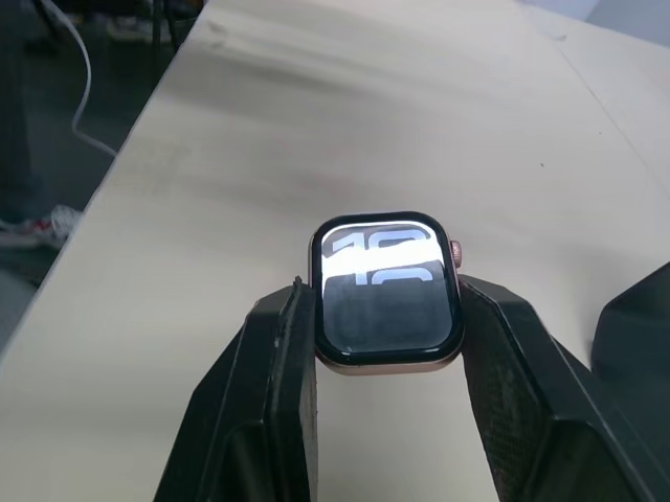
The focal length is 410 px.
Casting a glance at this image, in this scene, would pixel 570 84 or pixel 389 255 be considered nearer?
pixel 389 255

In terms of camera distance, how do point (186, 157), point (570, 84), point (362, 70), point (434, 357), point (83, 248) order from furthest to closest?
point (570, 84), point (362, 70), point (186, 157), point (83, 248), point (434, 357)

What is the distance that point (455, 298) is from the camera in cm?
9.1

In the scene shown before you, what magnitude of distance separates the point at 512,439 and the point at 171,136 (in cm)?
21.9

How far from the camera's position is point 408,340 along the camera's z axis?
0.086 m

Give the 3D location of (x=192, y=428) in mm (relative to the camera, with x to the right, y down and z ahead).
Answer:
(-20, 26, 59)

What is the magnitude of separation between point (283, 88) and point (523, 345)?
0.260m

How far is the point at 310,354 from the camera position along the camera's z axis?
8.1 cm

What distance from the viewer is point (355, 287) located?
0.095 metres

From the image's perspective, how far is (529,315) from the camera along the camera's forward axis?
0.073 m

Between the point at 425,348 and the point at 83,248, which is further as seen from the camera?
the point at 83,248

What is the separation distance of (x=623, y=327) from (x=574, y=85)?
33.1 cm

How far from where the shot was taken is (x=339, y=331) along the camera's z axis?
0.089 m

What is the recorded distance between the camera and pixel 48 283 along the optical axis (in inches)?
6.21

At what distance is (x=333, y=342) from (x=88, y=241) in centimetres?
13.5

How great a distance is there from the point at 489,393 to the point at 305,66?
289mm

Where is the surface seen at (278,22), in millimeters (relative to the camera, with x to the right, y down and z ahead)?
(-43, -190, 346)

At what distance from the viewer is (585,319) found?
0.695 ft

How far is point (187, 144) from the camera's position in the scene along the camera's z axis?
226mm

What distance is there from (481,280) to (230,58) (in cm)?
26.6

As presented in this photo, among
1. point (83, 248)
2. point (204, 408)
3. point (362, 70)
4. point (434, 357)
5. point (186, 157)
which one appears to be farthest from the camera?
point (362, 70)

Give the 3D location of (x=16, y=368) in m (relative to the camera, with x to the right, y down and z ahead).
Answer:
(-0.104, 0.041, 0.137)

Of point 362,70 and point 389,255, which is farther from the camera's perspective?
point 362,70
